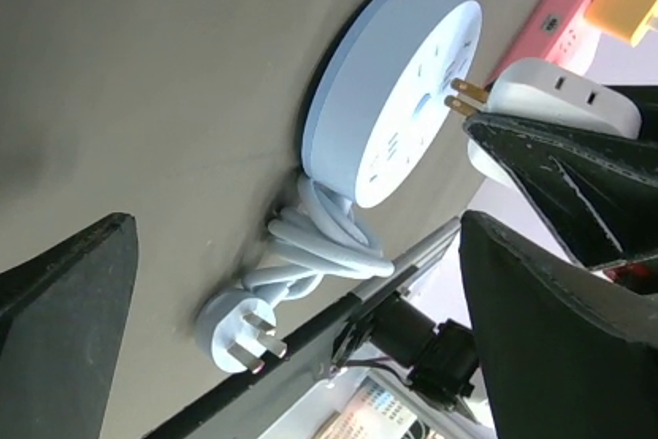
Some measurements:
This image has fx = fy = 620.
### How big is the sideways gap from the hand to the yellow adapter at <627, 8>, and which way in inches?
right: 10.1

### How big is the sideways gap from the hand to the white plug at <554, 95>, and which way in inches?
right: 3.8

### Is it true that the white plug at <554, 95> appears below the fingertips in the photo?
no

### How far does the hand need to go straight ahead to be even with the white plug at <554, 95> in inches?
3.2

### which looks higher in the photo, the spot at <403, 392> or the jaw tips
the jaw tips

